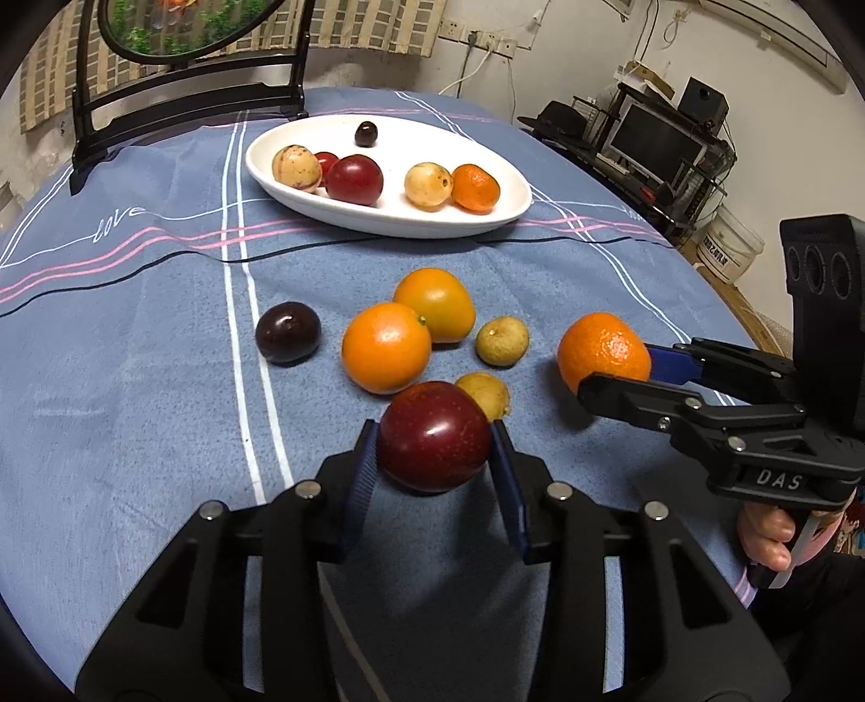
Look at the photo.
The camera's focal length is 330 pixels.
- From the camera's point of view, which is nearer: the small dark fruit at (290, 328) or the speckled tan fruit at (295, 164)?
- The small dark fruit.
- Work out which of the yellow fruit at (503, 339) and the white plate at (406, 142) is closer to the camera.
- The yellow fruit.
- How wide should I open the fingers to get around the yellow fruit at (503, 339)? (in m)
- 0.027 m.
